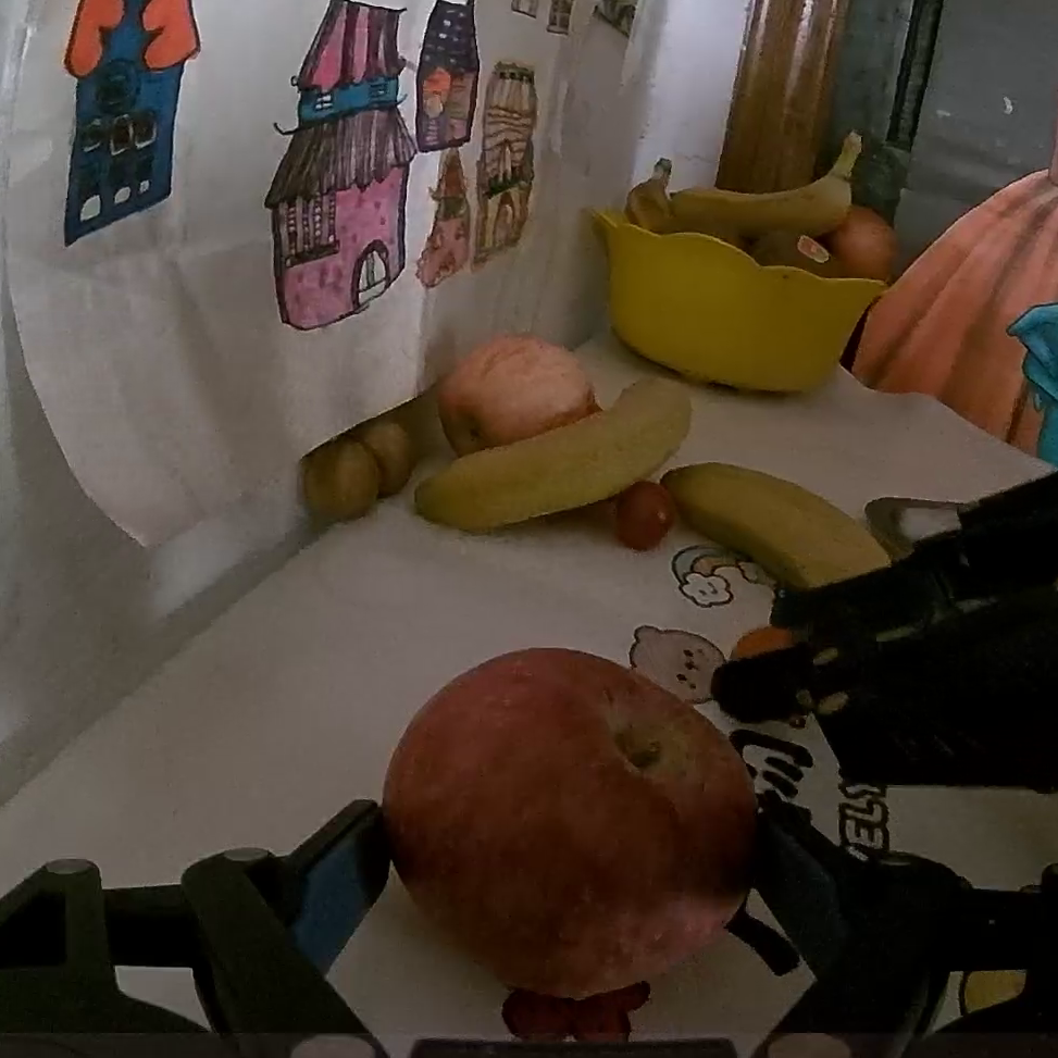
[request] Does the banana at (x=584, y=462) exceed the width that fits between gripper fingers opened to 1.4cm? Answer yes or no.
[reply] yes
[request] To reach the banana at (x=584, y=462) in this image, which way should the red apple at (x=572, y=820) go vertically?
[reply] up
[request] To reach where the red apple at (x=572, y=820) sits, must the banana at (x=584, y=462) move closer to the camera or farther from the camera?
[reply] closer
